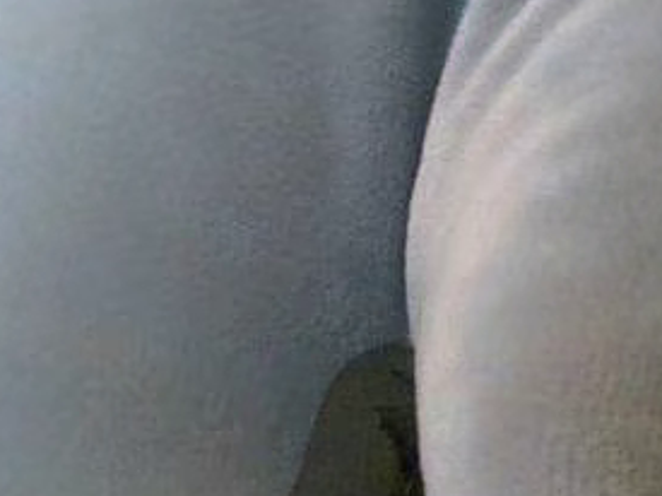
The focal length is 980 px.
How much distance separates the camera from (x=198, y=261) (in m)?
0.099

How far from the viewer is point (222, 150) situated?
0.101 m

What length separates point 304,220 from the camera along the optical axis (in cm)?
9.9

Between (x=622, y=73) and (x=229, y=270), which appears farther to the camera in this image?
(x=229, y=270)

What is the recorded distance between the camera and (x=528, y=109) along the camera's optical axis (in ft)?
0.254

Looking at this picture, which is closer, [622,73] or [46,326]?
[622,73]

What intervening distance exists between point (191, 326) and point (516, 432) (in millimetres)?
45

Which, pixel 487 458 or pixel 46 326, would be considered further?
pixel 46 326

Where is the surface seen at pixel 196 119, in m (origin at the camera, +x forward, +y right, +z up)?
(0.102, -0.014, 0.013)

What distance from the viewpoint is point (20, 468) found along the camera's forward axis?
0.094 meters

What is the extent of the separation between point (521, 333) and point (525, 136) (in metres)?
0.019

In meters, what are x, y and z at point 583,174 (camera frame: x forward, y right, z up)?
(0.068, 0.018, 0.005)

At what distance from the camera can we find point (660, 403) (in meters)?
0.062

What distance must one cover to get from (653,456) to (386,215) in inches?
1.71

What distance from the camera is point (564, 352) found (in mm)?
62

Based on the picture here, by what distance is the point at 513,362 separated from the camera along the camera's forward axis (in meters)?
0.062

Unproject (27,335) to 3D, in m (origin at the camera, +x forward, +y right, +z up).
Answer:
(0.097, -0.030, -0.009)

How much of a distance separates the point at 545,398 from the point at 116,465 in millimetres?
49

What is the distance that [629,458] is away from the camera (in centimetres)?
6.0

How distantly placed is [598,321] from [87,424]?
0.053m

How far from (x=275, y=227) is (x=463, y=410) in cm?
4.1
